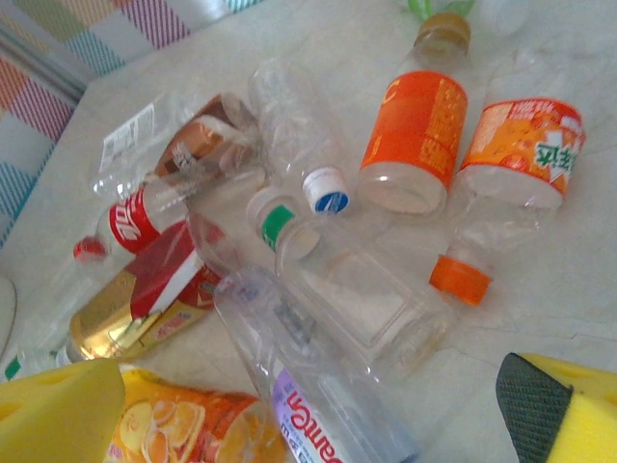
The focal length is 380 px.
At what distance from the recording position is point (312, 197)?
0.871ft

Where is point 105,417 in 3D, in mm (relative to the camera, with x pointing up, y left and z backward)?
(-43, 46, -87)

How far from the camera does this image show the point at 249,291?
252 millimetres

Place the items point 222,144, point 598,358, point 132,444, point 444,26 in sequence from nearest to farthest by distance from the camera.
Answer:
point 598,358, point 132,444, point 444,26, point 222,144

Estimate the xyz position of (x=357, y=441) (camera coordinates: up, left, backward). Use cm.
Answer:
(-9.9, -2.5, -17.9)

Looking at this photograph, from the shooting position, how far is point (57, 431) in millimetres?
71

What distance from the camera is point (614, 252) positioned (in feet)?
0.659

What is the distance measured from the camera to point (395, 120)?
23.7 cm

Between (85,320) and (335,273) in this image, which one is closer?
(335,273)

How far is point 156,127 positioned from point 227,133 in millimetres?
119

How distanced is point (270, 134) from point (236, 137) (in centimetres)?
5.5

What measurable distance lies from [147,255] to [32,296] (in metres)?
0.314

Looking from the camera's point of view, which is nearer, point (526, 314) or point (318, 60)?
point (526, 314)

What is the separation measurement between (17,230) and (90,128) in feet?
0.672

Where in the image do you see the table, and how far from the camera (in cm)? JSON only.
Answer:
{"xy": [583, 309], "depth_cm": 19.7}

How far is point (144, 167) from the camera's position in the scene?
0.420 m

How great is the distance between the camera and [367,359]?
18.8cm

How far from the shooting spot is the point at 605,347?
186mm
